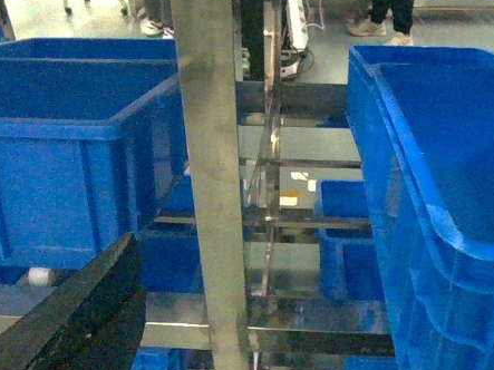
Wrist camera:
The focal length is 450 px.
The horizontal offset in the image from the tool tip to the big dark blue ribbed crate at column 54, row 158 is 9.4 in to the left.
The camera is separated from the big dark blue ribbed crate at column 54, row 158 by 17.4 in.
